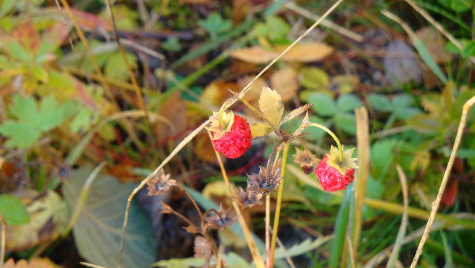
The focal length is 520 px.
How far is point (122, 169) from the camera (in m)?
0.274
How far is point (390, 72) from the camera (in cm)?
31.4
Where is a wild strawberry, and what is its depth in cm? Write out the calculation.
Position in the image: (231, 135)
Endpoints: (222, 113), (240, 155)
Apparent size = √((240 - 222)² + (155 - 113)²) = 46 px
True size ≈ 1.3 cm
Depth = focal length × true size / apparent size = 520 × 1.3 / 46 = 14.7 cm
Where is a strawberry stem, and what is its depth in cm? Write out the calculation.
Position in the image: (327, 131)
Endpoints: (302, 123), (342, 148)
Apparent size = √((342 - 302)² + (148 - 123)²) = 47 px
True size ≈ 1.3 cm
Depth = focal length × true size / apparent size = 520 × 1.3 / 47 = 14.4 cm
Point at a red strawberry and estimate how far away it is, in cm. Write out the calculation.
Position in the image: (336, 170)
Endpoints: (323, 189), (351, 149)
Apparent size = √((351 - 323)² + (189 - 149)²) = 49 px
True size ≈ 1.4 cm
Depth = focal length × true size / apparent size = 520 × 1.4 / 49 = 14.9 cm
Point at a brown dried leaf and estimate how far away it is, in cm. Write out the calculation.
Position in the image: (305, 52)
Endpoints: (274, 50), (332, 51)
Apparent size = √((332 - 274)² + (51 - 50)²) = 58 px
True size ≈ 3.4 cm
Depth = focal length × true size / apparent size = 520 × 3.4 / 58 = 30.5 cm
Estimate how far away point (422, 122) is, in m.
0.242
